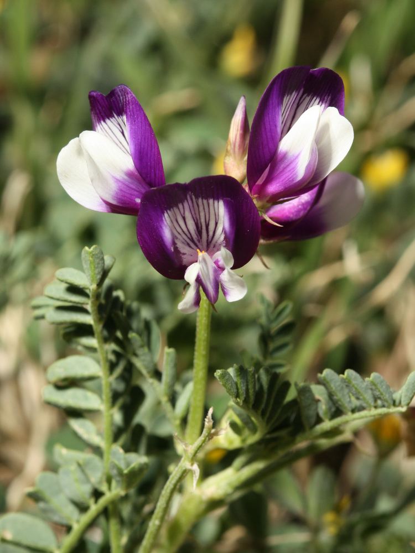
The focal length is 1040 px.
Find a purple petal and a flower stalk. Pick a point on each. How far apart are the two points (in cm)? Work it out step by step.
Purple petal: at (288, 111), depth ≈ 9.1 cm
Flower stalk: at (200, 370), depth ≈ 9.5 cm
Difference across the image ≈ 2.4 cm
Depth difference = 9.5 − 9.1 = 0.4 cm
Straight-line distance = √(difference across the image² + depth difference²) = √(2.4² + 0.4²) = 2.4 cm
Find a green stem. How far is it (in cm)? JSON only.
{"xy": [104, 376], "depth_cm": 10.0}
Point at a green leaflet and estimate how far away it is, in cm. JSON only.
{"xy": [72, 398], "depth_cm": 10.5}
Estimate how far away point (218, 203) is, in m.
0.087
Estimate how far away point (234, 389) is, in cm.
8.8
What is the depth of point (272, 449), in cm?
9.9
